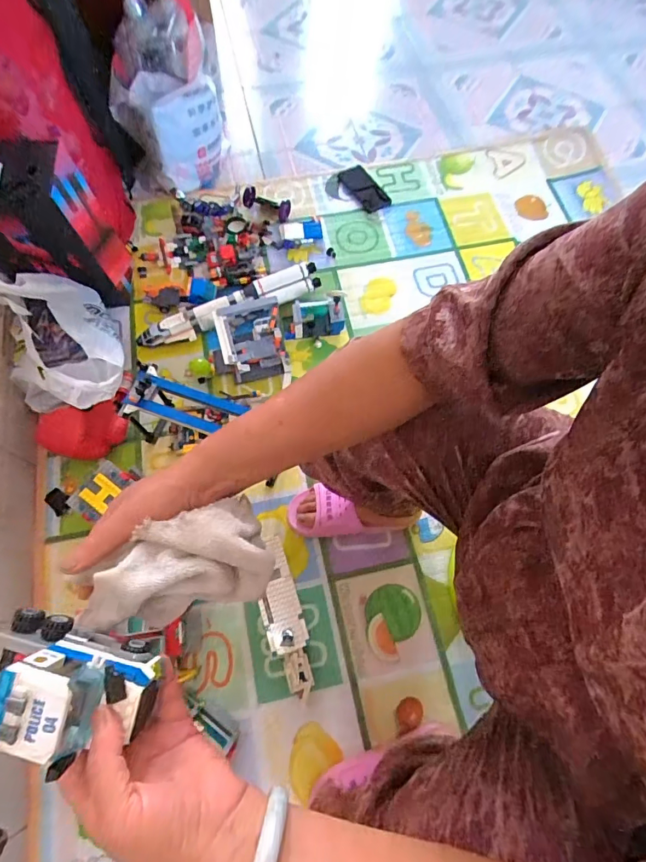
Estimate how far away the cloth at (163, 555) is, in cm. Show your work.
Opposite edges: (76, 619), (274, 559)
Real size across the view ≈ 17.0 cm
Size in the image = √((274 - 76)² + (619 - 559)²) = 207 px
Focal length ≈ 440 px
Depth = focal length × real size / size in the image = 440 × 17.0 / 207 = 36.1 cm
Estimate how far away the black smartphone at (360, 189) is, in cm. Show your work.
Opposite edges: (345, 169), (381, 209)
Real size across the view ≈ 14.3 cm
Size in the image = √((381 - 345)² + (209 - 169)²) = 54 px
Depth = focal length × real size / size in the image = 440 × 14.3 / 54 = 116.5 cm
